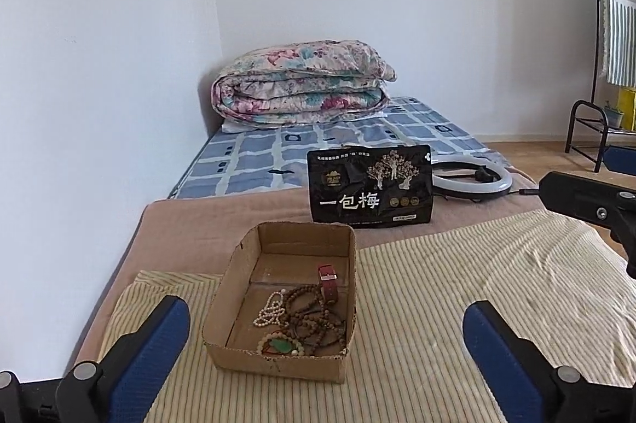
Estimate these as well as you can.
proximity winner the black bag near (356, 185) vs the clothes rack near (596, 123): the black bag
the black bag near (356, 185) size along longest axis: 23 centimeters
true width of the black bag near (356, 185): 15 centimeters
